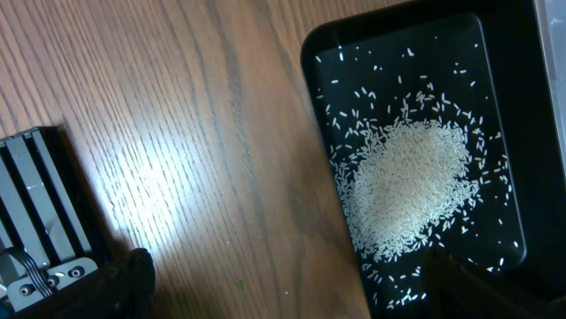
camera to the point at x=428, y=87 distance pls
Approximately 10.0 inches.

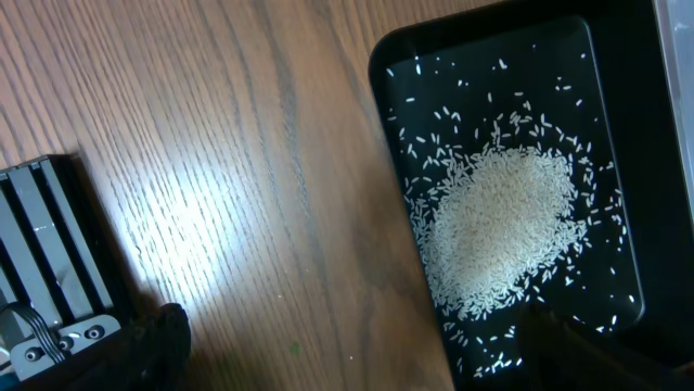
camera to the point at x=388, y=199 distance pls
Approximately 10.0 inches.

